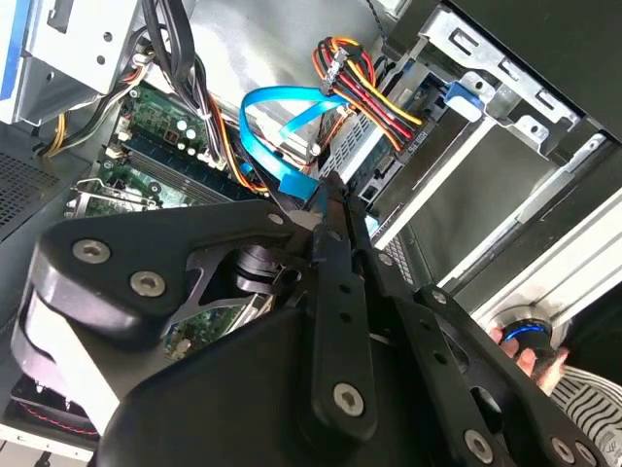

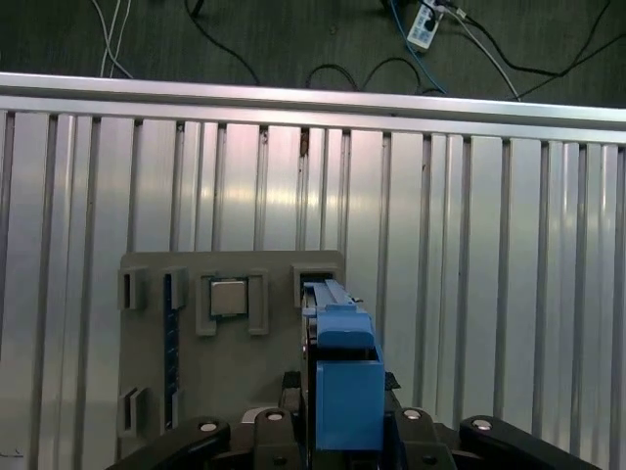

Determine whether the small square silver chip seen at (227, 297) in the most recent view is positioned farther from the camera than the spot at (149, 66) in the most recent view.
no
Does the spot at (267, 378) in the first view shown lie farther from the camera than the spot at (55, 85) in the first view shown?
no
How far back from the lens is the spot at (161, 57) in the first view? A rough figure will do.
~0.22 metres
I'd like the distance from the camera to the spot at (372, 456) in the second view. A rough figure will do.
~0.11 metres
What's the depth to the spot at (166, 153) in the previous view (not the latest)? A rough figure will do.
~0.32 metres
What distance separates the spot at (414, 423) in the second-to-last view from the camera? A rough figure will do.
~0.07 metres
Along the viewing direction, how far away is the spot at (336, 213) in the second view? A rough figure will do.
~0.37 metres
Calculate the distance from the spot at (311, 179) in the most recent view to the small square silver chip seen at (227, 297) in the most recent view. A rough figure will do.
~0.13 metres
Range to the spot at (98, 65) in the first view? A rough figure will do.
~0.16 metres
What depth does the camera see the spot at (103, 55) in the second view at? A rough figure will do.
~1.21 metres
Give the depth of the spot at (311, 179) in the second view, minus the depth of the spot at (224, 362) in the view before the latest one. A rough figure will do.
0.31 metres
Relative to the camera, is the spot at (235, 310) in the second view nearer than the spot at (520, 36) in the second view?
yes
